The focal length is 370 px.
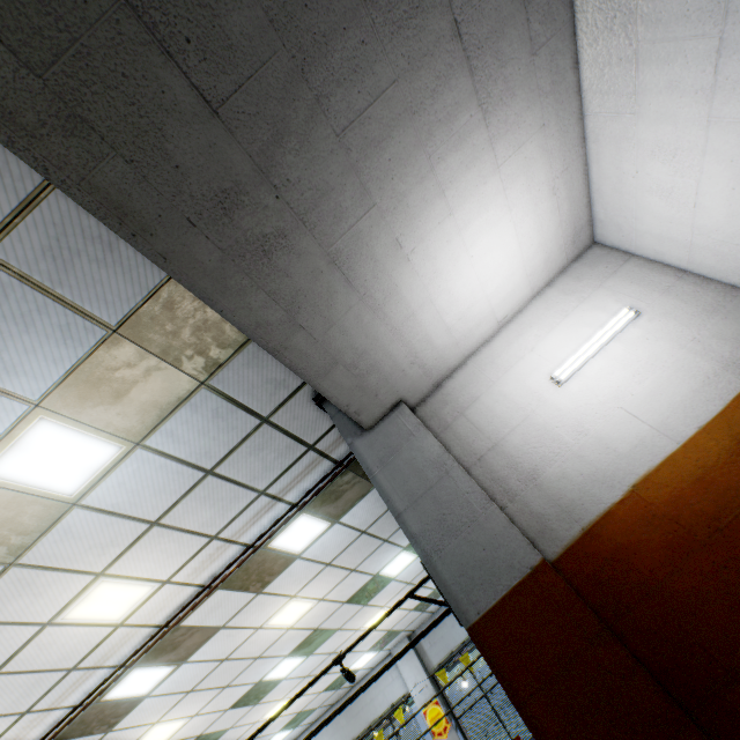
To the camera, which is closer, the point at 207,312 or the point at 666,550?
the point at 666,550

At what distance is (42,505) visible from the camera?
3549 mm

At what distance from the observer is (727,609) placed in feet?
6.86

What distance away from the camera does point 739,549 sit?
219cm

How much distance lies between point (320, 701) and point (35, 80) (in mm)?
14751

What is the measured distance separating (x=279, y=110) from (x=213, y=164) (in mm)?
445

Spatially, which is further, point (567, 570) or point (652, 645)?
point (567, 570)

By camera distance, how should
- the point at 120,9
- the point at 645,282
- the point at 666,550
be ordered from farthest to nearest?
the point at 645,282 → the point at 666,550 → the point at 120,9

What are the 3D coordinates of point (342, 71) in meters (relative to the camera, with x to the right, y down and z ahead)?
(-0.14, -1.59, 1.97)

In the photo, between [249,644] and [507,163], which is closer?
[507,163]

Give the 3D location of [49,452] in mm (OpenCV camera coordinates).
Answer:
(-2869, 739, 3309)

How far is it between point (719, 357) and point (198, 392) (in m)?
4.41

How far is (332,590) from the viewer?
7.50m

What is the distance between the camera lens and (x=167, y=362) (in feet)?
11.1

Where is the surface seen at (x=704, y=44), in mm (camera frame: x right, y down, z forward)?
(1818, -1768, 2010)

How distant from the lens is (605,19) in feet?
7.50

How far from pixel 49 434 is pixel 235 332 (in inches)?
70.6

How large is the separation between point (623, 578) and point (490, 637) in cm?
93

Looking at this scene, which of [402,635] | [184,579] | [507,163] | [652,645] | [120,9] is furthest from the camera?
[402,635]

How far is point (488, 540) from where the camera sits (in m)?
2.65

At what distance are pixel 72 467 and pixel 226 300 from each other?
2615 mm

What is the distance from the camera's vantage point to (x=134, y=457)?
3.74 m

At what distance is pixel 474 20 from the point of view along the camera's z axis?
84.2 inches
